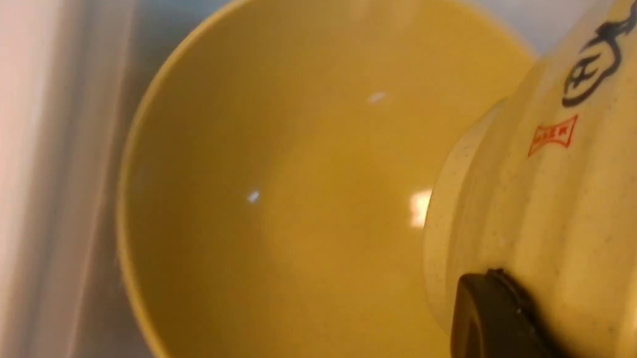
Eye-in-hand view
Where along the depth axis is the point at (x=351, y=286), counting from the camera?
30.0 cm.

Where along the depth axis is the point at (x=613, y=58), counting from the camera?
9.4 cm.

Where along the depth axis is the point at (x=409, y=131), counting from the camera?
29.5 cm.

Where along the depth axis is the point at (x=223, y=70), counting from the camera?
23.1 cm.

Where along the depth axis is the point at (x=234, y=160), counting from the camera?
26.6 cm.

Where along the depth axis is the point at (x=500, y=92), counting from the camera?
26.6 cm.

